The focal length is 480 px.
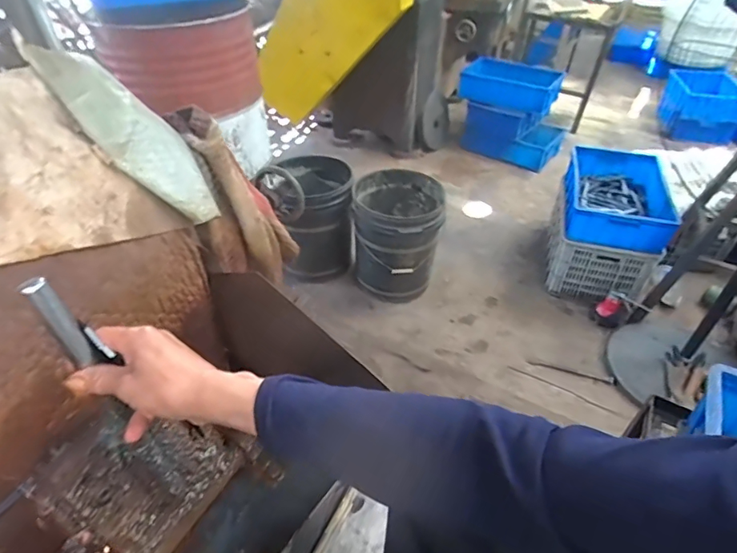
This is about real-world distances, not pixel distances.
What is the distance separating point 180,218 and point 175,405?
0.299 metres

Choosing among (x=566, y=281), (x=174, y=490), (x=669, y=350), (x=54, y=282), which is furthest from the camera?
(x=566, y=281)

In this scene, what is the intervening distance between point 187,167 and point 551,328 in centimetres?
161.5

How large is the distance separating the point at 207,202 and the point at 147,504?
0.362 metres

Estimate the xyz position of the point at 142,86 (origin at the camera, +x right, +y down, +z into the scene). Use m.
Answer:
(-0.815, -0.685, 1.715)

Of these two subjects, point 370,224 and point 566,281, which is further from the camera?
point 566,281

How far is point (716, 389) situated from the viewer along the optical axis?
2.245 ft

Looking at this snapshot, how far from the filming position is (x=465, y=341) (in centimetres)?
184.0

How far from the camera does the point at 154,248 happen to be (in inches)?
22.59

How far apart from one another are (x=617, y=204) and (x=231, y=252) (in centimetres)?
182.1

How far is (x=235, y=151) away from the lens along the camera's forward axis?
6.373 feet

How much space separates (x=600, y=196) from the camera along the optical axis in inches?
80.84

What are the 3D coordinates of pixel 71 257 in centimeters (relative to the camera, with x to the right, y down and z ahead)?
(-30.2, -1.9, 48.4)

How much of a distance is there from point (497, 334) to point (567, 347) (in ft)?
0.850

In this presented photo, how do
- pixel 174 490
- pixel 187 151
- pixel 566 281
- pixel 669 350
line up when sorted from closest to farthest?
pixel 174 490
pixel 187 151
pixel 669 350
pixel 566 281

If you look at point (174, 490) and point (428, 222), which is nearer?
point (174, 490)

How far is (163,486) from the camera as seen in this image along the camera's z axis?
1.749 ft

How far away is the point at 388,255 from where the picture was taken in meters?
1.867

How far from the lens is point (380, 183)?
6.619ft

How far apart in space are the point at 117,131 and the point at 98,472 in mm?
374

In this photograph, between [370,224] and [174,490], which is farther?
[370,224]

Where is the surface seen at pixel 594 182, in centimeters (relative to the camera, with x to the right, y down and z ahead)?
(98.8, -41.2, 208.4)

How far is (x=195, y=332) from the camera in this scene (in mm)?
671
